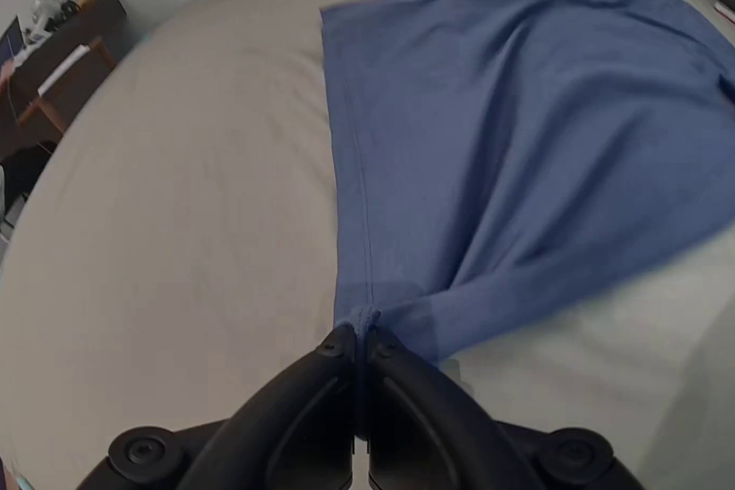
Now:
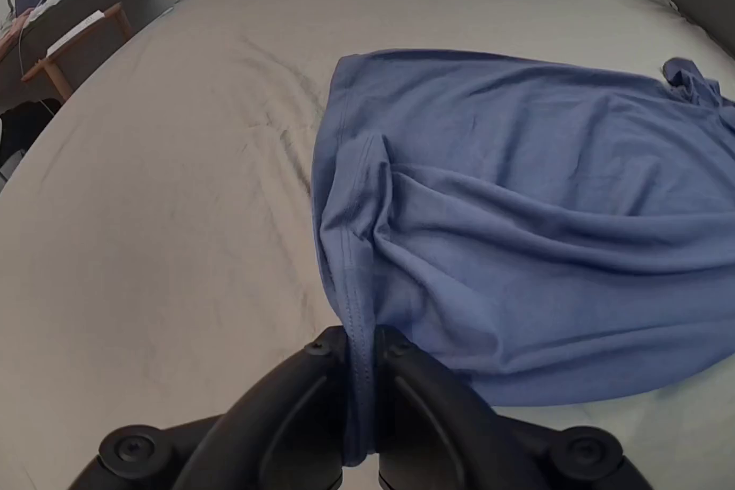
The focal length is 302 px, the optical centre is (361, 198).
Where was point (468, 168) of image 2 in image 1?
[452, 82]
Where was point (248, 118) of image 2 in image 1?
[257, 89]
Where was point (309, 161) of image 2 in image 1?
[318, 106]
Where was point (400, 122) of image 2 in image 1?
[389, 63]
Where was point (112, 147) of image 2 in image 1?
[129, 146]
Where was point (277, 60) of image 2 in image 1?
[270, 45]
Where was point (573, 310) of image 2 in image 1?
[567, 164]
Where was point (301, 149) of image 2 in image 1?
[309, 99]
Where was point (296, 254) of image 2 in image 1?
[324, 170]
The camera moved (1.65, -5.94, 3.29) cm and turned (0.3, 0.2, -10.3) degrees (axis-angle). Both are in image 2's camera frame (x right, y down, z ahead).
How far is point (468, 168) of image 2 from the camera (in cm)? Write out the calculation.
Match in image 1: (452, 82)
Lens distortion: too large to triangulate
Depth by eye ~ 20.1 cm
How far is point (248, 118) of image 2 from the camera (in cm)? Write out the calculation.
Match in image 1: (257, 89)
Lens distortion: too large to triangulate
Depth by eye ~ 27.6 cm
